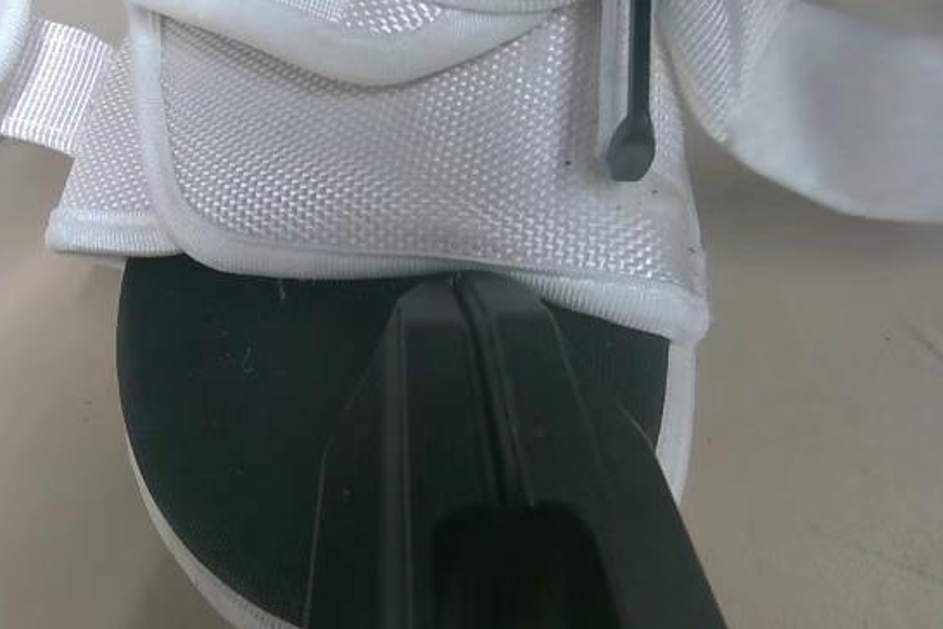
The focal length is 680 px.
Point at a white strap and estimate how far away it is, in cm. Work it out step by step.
Position in the image: (44, 102)
Edges: (24, 139), (68, 26)
Size in pixels = √((68 - 24)² + (139 - 26)²) = 121 px
True size ≈ 2.4 cm
Distance = focal length · true size / size in pixels = 680 · 2.4 / 121 = 13.5 cm
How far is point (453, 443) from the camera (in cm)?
6.0
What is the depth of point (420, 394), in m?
0.06
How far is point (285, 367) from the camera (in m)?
0.10
